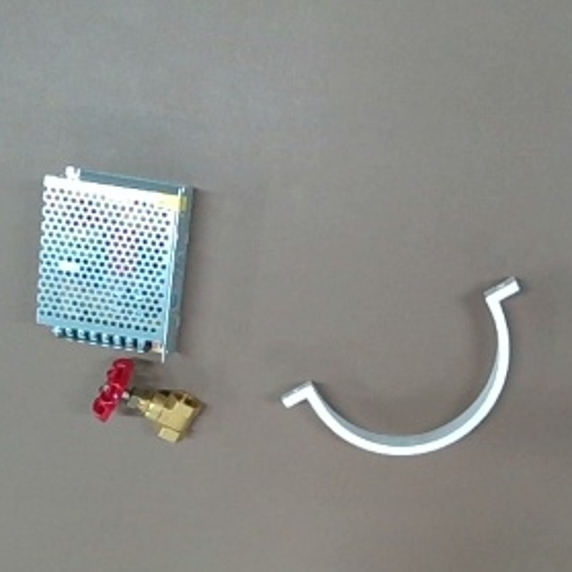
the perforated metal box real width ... 10 cm.
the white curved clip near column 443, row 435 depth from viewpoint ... 61 cm.
